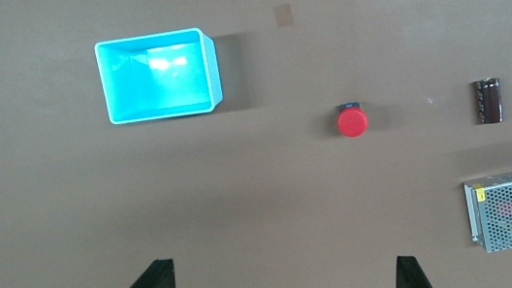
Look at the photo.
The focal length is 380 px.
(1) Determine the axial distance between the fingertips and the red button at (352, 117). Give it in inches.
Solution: 12.8 in
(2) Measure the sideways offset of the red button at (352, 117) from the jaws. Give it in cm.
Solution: right by 6.3 cm
